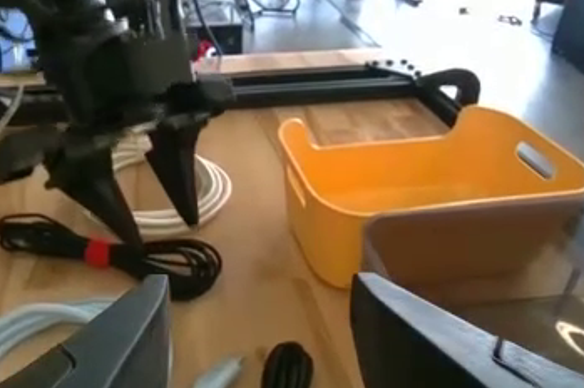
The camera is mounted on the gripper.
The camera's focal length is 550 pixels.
Prompt: Is the target, the yellow bin at (494, 163), left or right of where the fingers are?
Response: For the yellow bin at (494, 163), it's right.

Prompt: Estimate how much forward motion is left before the fingertips come level with the red tag at (96, 255). (Unit: cm)
Response: About 27.5 cm, forward only.

Prompt: How far apart sideways are the gripper tips and the red tag at (96, 255), and in what direction, in cm?
Response: Around 10.4 cm left.

Prompt: Tell me whether the jaws would still fall short of the yellow bin at (494, 163) once pushed 10 cm along their axis.
Response: Yes.

